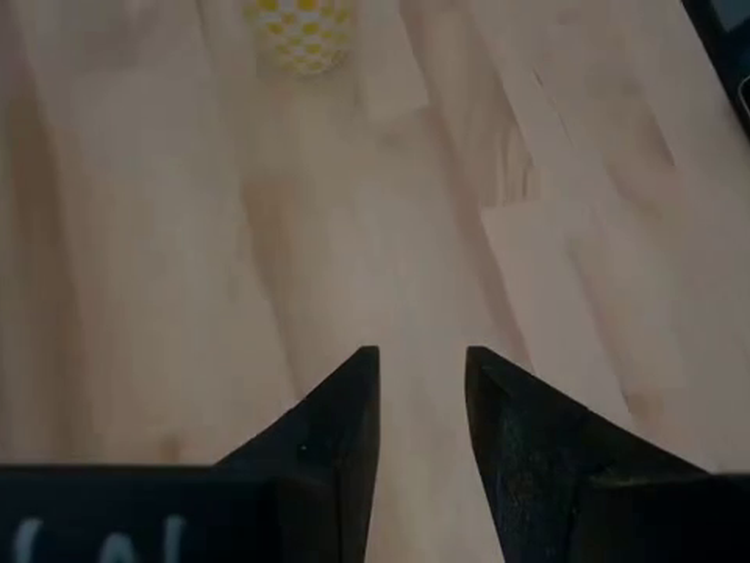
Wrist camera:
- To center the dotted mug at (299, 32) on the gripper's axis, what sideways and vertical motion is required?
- left by 2.3 inches, up by 3.6 inches
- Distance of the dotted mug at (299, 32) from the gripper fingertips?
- about 9.2 inches
